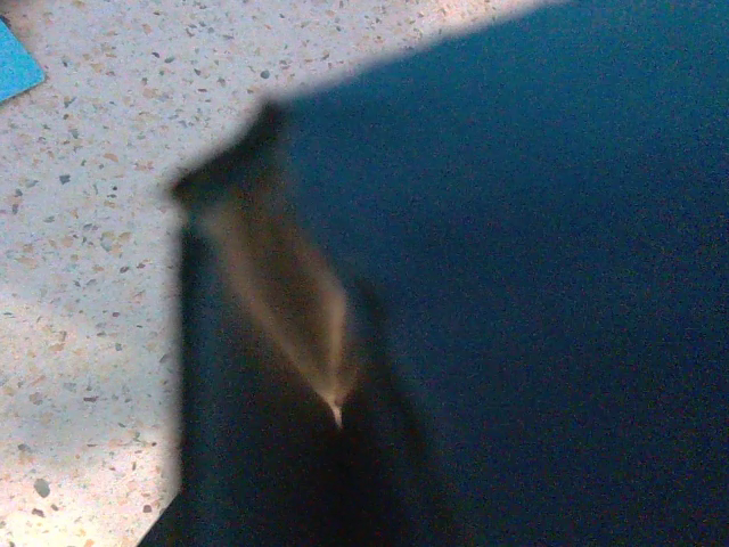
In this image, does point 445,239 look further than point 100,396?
Yes

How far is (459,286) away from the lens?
0.16 m

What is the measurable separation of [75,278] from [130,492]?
67mm

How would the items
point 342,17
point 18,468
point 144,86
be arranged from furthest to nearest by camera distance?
1. point 342,17
2. point 144,86
3. point 18,468

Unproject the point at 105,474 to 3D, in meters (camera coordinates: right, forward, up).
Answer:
(-0.078, 0.131, -0.060)

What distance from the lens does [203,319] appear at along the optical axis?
0.15 metres

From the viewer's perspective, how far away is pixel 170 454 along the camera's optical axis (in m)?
0.14

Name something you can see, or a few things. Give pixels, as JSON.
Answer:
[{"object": "shadowed box wall", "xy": [547, 285]}]

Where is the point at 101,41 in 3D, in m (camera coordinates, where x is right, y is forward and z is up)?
(-0.086, 0.144, 0.076)

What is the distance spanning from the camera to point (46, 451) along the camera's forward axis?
12.8 cm

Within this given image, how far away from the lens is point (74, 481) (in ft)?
0.42

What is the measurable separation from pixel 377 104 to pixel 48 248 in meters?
0.13

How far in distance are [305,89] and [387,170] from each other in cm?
4.2

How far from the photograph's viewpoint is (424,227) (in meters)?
0.16

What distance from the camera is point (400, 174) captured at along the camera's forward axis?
0.17 metres

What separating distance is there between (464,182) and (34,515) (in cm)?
17.3

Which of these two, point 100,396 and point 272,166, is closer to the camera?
point 100,396

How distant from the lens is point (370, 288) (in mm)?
156
